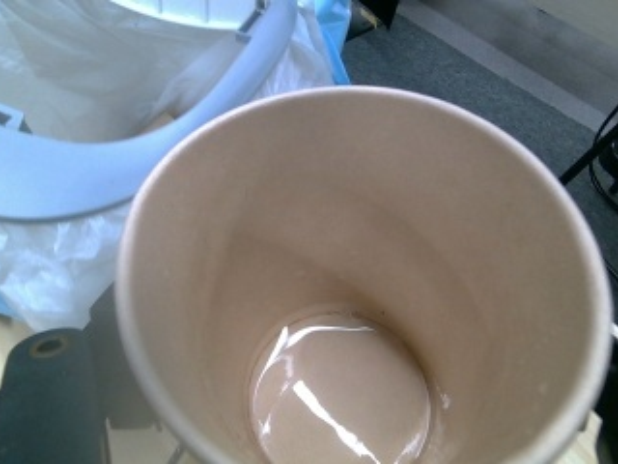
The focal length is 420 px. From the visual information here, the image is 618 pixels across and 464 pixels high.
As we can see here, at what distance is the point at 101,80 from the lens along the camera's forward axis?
31.8cm

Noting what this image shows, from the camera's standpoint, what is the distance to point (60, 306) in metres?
0.168

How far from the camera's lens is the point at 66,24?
10.64 inches

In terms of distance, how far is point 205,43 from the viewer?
0.289 m

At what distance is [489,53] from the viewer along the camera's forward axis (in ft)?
5.195

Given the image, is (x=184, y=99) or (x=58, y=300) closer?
(x=58, y=300)

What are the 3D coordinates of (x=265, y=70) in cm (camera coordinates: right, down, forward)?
(-2.0, -7.4, 19.1)

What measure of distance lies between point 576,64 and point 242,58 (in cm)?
177.6

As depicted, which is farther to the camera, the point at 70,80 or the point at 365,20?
the point at 365,20

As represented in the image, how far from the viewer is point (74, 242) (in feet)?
0.510

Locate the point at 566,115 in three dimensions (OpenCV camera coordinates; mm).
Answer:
(857, -390, 1426)

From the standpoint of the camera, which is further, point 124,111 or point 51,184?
point 124,111

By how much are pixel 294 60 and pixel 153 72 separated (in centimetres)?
17.5

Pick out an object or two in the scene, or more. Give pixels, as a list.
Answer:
- clear bag (55,260)
- paper cup (364,281)

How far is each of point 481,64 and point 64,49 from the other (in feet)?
5.166

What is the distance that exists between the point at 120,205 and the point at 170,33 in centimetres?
17.9

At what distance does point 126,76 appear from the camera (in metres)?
0.327

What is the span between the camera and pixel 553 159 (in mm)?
1328
